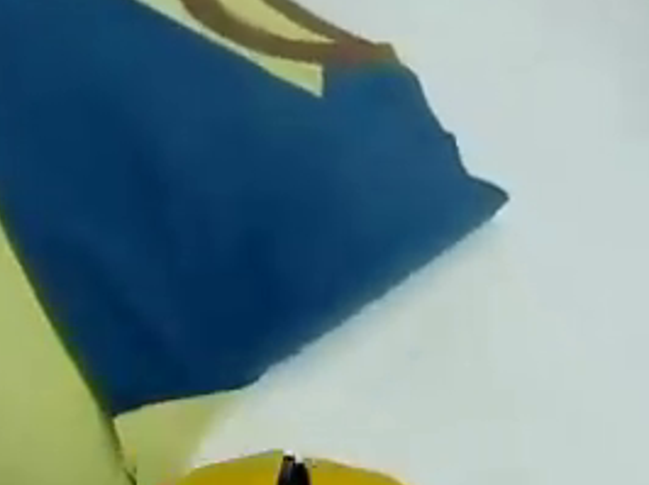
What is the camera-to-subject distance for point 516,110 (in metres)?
0.259

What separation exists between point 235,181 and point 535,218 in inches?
4.95

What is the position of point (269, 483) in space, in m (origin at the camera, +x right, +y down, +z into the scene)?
(-0.010, 0.047, 0.093)

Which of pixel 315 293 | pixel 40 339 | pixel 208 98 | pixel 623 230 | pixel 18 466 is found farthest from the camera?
pixel 623 230

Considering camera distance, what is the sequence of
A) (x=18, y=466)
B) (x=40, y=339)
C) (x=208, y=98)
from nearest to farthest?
(x=18, y=466)
(x=40, y=339)
(x=208, y=98)

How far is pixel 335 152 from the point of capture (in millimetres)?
193

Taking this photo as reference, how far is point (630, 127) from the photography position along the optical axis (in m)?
0.293

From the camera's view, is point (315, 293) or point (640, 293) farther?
point (640, 293)

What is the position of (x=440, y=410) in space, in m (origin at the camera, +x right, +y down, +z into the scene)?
(0.035, 0.050, 0.145)

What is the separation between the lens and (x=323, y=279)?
0.157m

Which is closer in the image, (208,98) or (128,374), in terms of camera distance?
(128,374)

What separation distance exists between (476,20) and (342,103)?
0.568 feet

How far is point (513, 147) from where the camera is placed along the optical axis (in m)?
0.236

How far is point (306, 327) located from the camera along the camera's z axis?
0.478ft

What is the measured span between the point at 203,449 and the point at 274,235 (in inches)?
2.79

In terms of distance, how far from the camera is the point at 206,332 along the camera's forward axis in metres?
0.138

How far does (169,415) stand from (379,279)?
0.075 m

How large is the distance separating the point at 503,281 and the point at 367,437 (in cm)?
8.1

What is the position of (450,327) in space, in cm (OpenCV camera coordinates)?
(4.1, 2.8, 16.4)

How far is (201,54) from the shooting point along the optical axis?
0.705ft

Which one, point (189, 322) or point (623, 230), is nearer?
point (189, 322)

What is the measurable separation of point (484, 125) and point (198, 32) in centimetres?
14.5

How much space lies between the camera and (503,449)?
14.2 cm
